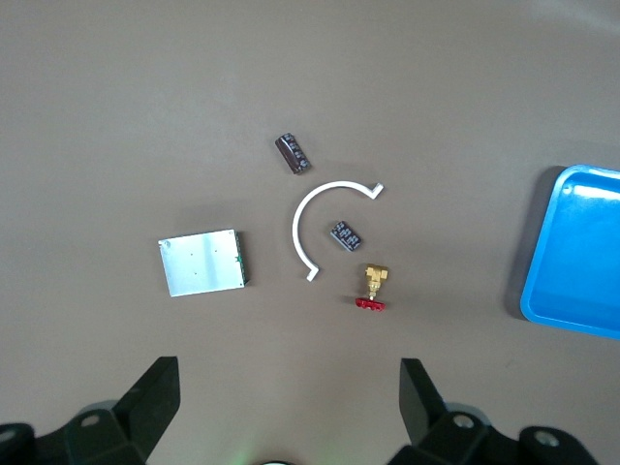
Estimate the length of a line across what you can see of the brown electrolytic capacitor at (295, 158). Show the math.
Real size ≈ 6.4 cm
Edges: (282, 136), (304, 171)
Apparent size = sqrt((304 - 282)^2 + (171 - 136)^2) = 41 px
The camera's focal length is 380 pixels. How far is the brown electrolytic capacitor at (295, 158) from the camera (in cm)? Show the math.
Distance = focal length * real size / apparent size = 380 * 6.4 / 41 = 59.3 cm
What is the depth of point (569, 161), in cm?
60.5
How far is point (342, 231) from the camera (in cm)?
62.4
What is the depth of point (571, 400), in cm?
66.5
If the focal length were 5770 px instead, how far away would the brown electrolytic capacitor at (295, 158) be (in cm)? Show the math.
Distance = focal length * real size / apparent size = 5770 * 6.4 / 41 = 900.7 cm
